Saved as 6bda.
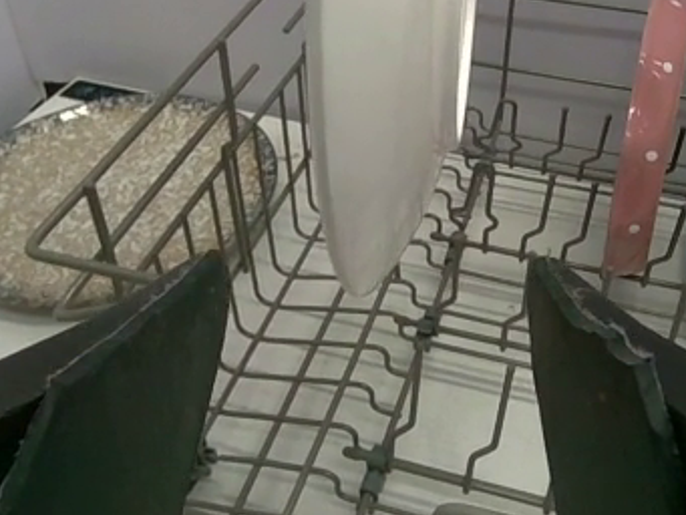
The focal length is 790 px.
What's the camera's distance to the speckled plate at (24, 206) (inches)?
26.6 inches.

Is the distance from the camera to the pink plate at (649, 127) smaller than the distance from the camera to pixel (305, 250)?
Yes.

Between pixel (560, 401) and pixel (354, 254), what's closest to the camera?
Pixel (560, 401).

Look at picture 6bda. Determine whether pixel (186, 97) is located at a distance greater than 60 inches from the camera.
No.

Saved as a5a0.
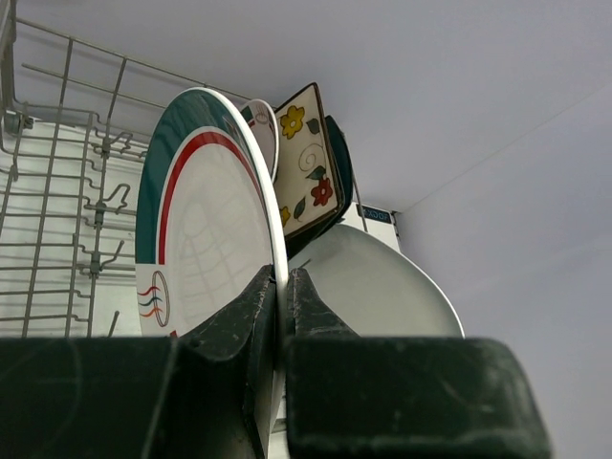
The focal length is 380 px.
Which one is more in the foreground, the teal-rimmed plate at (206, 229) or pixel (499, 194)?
The teal-rimmed plate at (206, 229).

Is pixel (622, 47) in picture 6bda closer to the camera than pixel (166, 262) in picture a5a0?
No.

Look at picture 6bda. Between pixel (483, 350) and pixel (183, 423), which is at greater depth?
Pixel (483, 350).

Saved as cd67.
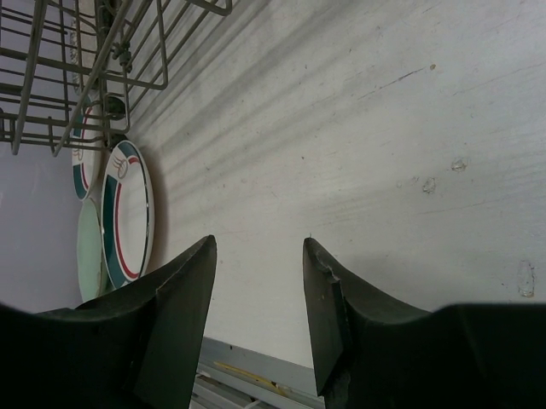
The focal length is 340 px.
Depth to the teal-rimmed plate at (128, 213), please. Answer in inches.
18.5 inches.

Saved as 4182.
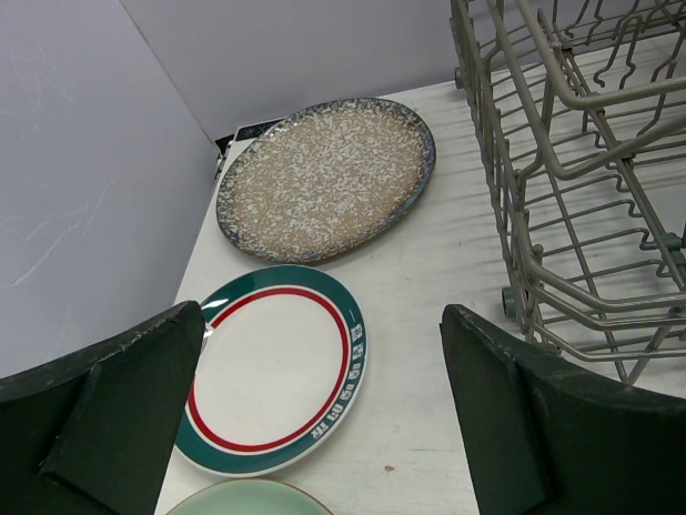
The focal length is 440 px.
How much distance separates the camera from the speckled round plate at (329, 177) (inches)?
21.0 inches.

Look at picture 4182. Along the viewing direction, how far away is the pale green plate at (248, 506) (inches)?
12.3 inches.

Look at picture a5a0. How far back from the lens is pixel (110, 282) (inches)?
19.7 inches.

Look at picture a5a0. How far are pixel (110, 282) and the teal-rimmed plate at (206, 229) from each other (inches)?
14.0 inches.

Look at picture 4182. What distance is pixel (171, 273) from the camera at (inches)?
21.6 inches.

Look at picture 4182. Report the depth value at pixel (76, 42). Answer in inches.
17.9 inches.

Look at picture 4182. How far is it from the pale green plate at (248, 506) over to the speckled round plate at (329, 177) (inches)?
14.2 inches.

